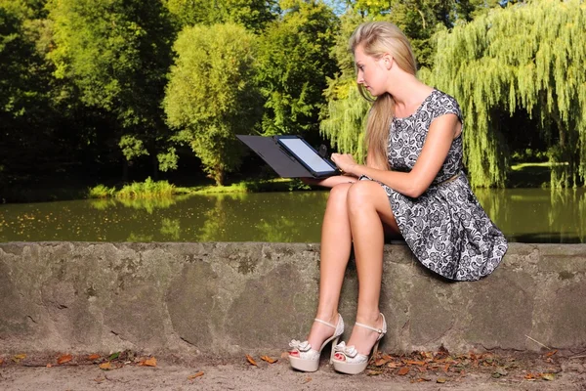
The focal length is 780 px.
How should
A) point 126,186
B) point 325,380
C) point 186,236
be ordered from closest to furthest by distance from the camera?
point 325,380 < point 186,236 < point 126,186

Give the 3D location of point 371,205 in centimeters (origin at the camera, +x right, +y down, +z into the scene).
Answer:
(29, 4, 293)

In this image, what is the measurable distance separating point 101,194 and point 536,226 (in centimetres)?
1809

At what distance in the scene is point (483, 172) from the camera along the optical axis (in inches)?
774

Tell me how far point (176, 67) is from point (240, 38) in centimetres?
292

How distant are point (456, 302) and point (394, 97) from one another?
2.85 ft

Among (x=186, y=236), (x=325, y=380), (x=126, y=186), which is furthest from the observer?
(x=126, y=186)

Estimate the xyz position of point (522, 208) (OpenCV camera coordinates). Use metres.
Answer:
(5.38, 0.31, 18.42)

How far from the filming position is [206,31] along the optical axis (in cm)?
3173

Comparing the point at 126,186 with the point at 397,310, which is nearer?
the point at 397,310

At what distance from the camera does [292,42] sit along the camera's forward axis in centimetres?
3600

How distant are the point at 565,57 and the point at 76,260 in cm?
1605

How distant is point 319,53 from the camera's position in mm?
36719

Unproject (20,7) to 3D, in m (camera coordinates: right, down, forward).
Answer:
(-12.79, -8.84, 36.88)

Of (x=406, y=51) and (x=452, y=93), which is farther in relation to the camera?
(x=452, y=93)

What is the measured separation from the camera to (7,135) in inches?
1136

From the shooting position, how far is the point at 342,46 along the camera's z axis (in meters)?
32.6

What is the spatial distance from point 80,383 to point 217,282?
681mm

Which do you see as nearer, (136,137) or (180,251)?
(180,251)

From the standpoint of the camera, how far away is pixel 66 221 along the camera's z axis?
20.5m

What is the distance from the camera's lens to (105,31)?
1273 inches

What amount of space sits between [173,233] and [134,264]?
1424 centimetres

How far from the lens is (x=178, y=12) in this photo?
130 feet
